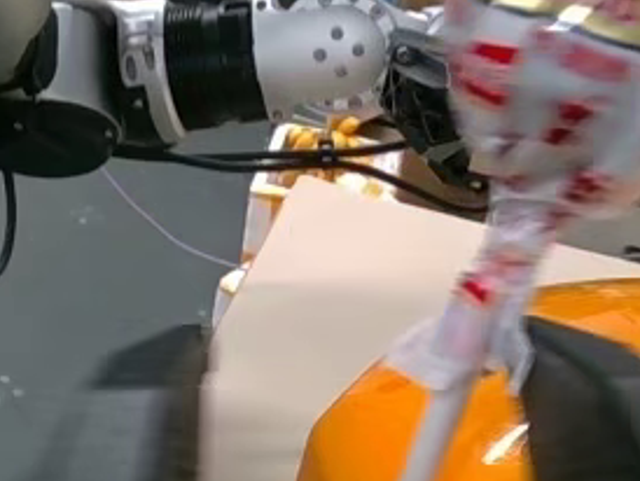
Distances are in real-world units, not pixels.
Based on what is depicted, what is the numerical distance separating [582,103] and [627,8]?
0.011 m

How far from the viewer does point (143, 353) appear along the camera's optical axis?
0.278 ft

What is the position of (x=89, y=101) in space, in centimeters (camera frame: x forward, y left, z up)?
(40.2, 9.9, 6.0)

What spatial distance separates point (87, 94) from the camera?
1.316 feet

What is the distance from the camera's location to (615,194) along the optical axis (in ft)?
0.352

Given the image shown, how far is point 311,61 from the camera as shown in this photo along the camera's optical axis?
0.414 meters

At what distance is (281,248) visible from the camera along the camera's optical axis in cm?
65.4

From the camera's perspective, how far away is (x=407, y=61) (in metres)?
0.415

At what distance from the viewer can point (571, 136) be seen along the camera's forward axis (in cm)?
10.5

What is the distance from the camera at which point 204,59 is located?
1.350 ft

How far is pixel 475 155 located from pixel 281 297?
0.483 meters

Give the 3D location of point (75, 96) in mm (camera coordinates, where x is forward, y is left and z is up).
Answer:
(397, 104, 61)

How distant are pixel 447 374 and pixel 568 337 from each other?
14 millimetres

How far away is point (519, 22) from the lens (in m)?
0.104

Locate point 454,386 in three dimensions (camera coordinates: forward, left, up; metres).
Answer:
(0.102, -0.015, -0.016)
